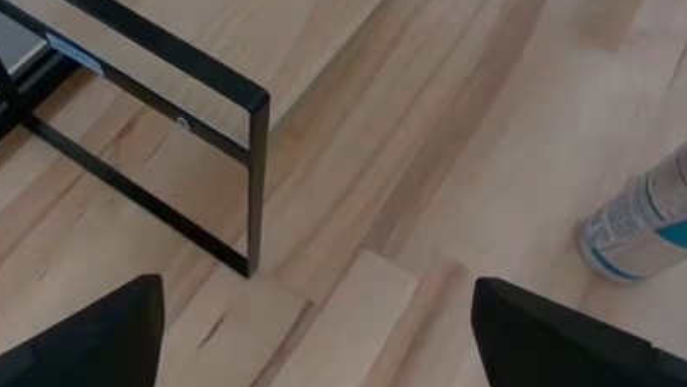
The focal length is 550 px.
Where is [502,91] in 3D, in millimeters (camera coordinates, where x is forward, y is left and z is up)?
(450, -122, 79)

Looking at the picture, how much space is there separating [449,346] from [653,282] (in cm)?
15.3

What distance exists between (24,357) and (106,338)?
11 mm

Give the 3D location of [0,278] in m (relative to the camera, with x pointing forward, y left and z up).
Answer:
(0.319, 0.213, -0.053)

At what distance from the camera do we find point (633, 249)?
0.350 m

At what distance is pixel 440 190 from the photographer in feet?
1.307

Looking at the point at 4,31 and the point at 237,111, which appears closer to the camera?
the point at 237,111

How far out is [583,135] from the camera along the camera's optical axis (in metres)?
0.441

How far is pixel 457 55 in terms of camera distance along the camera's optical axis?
0.461 metres

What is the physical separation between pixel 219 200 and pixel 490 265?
0.610 feet

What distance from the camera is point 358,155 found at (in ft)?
1.317

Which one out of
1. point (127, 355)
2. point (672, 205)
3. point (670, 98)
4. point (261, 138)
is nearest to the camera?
point (127, 355)

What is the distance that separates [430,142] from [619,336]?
0.339 metres

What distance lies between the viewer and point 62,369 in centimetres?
6.3

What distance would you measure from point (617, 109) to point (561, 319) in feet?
1.374

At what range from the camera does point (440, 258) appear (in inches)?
14.72

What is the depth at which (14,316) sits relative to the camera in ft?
1.016

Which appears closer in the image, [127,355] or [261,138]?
[127,355]

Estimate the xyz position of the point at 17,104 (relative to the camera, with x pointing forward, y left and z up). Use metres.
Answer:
(0.354, 0.222, 0.061)

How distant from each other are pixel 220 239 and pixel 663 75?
0.385 meters

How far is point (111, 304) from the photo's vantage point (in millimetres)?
86

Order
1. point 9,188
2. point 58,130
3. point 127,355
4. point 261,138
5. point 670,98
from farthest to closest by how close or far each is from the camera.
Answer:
point 670,98, point 58,130, point 9,188, point 261,138, point 127,355
